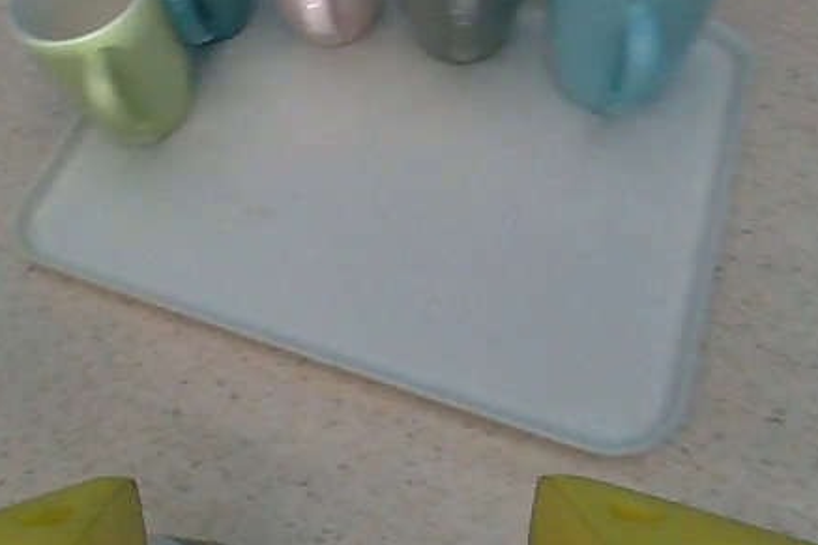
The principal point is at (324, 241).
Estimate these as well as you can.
1. Measured from the camera, what are the coordinates of the green mug along x right, y down, z forward? Please use meters.
(-0.138, -0.137, 0.422)
